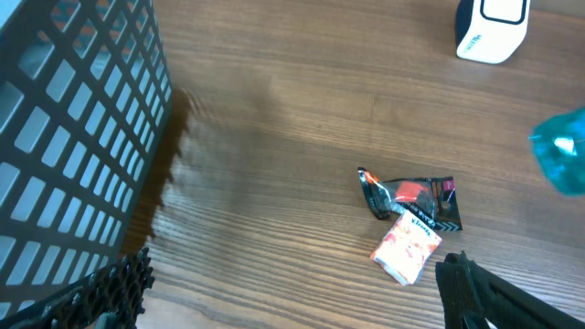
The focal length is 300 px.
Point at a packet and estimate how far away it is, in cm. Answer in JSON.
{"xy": [411, 241], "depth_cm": 34.7}
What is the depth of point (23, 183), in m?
0.174
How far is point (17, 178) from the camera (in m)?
0.169
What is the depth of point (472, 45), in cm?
48.6
